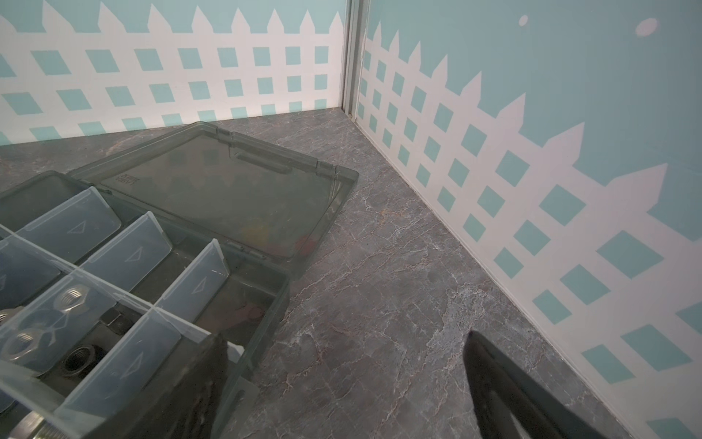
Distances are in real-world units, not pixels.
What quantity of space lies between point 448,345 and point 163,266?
0.964ft

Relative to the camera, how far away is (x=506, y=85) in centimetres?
26.8

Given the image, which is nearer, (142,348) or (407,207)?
(142,348)

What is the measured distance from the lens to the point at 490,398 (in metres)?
0.081

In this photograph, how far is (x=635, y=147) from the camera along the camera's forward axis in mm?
192

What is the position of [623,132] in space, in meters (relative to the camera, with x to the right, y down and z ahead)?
(0.223, -0.059, 0.196)

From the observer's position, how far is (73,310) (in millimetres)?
193

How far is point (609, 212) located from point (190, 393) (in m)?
0.317

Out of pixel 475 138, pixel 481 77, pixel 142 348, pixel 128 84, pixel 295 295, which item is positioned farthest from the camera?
pixel 128 84

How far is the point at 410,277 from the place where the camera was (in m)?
0.277

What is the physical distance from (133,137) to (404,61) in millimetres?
461

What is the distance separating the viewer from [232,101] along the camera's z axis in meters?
0.493

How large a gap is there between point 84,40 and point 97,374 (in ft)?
1.486

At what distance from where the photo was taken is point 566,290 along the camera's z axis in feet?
0.860

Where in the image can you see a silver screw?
[39, 431]

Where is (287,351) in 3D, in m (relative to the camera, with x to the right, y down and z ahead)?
(-0.051, 0.116, 0.216)

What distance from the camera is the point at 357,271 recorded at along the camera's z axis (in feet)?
0.906

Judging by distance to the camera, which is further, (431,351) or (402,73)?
(402,73)
